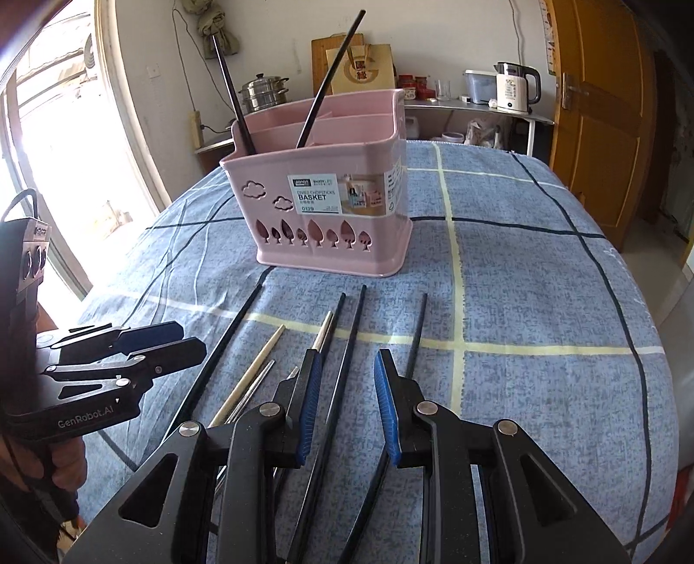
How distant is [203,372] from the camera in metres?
0.173

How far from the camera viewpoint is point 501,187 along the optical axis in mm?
303

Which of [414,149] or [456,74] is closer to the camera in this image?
[414,149]

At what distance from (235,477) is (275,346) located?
0.136 meters

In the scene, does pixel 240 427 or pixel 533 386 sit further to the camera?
pixel 533 386

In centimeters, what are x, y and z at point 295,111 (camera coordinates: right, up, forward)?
(-5.0, 18.1, 22.2)

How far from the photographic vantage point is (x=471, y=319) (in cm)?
17.1

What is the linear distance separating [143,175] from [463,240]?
4.932 feet

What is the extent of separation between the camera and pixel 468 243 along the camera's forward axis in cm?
22.8

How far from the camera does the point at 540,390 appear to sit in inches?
4.85

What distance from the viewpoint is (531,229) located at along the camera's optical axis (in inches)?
8.99

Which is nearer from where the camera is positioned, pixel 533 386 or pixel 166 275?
pixel 533 386

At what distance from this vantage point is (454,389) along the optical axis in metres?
0.140

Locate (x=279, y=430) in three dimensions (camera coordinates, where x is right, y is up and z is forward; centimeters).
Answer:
(-2.0, -4.2, 7.2)

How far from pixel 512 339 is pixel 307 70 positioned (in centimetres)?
171.4

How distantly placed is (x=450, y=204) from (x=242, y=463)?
30.8 cm

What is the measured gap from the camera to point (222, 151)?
51.71 inches

